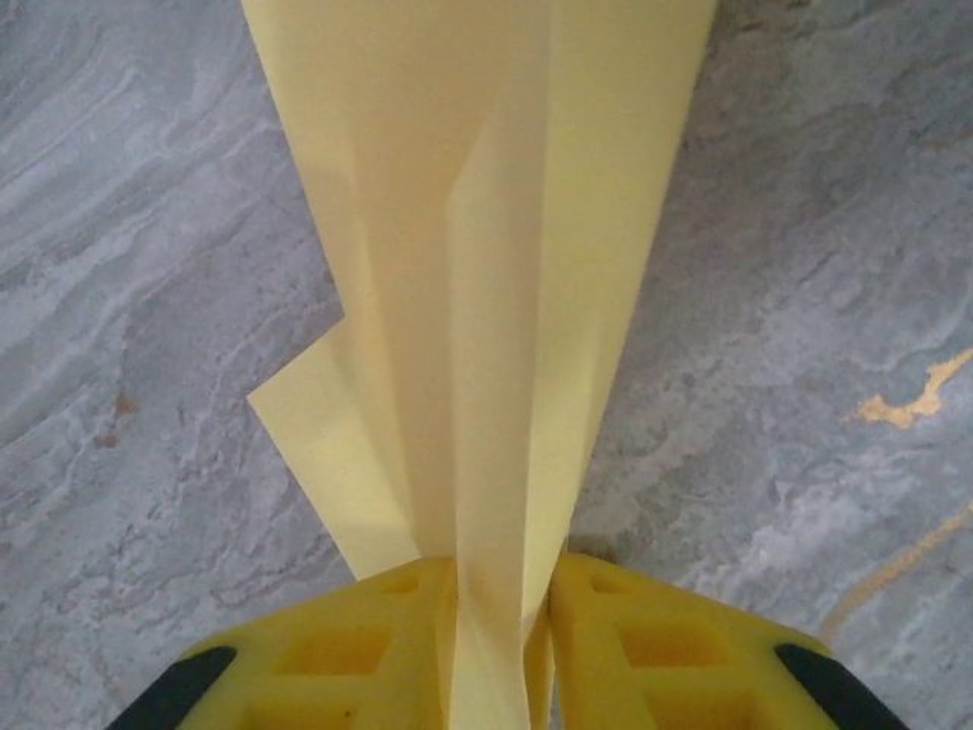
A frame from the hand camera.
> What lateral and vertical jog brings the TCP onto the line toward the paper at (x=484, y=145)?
left 0.003 metres / up 0.063 metres
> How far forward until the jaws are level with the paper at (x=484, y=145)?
0.026 metres
